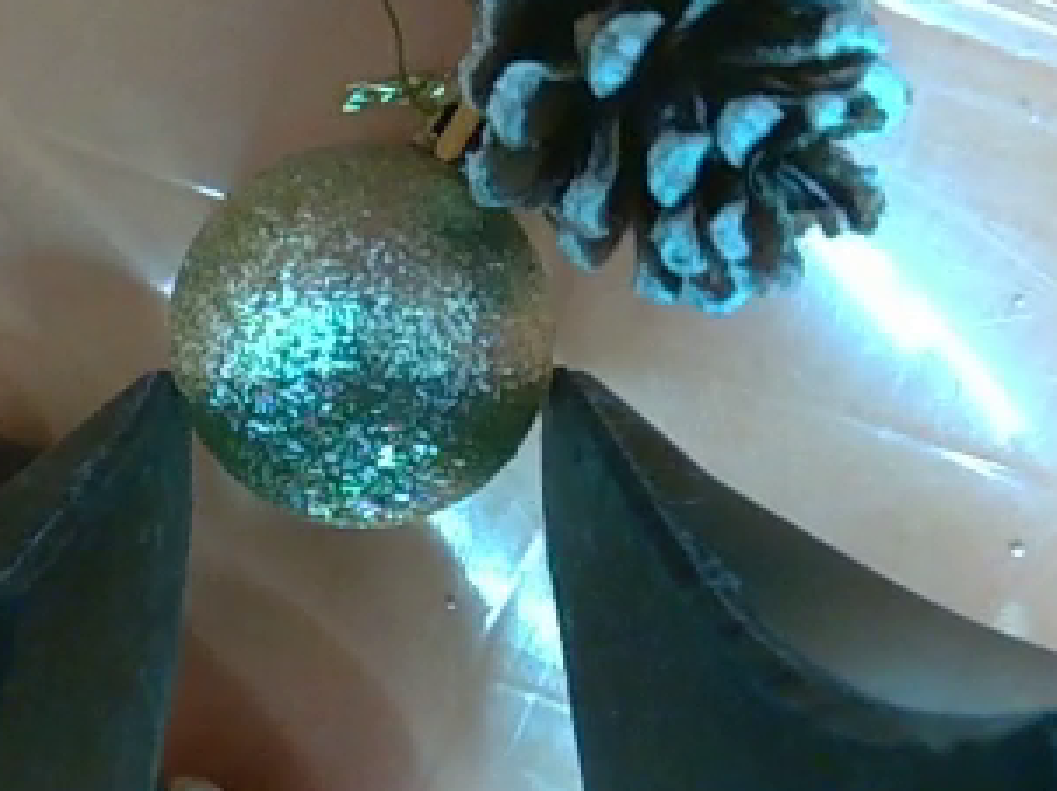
[request] If a laser pointer's dot moved from the pine cone to the gold glitter ball on a screen displaying this picture, would it travel left or right?
a) left
b) right
[reply] a) left
[request] A curtain is raised over the photo from its bottom edge. Which of the gold glitter ball or the pine cone gets covered first?
a) the pine cone
b) the gold glitter ball
[reply] b) the gold glitter ball
[request] If something were placed exactly halfway between the gold glitter ball and the pine cone, would it appear to the right of the gold glitter ball?
a) no
b) yes
[reply] b) yes
[request] A horizontal line sweeps up the photo from the bottom edge. Which of the gold glitter ball or the pine cone does it touch first?
a) the gold glitter ball
b) the pine cone
[reply] a) the gold glitter ball
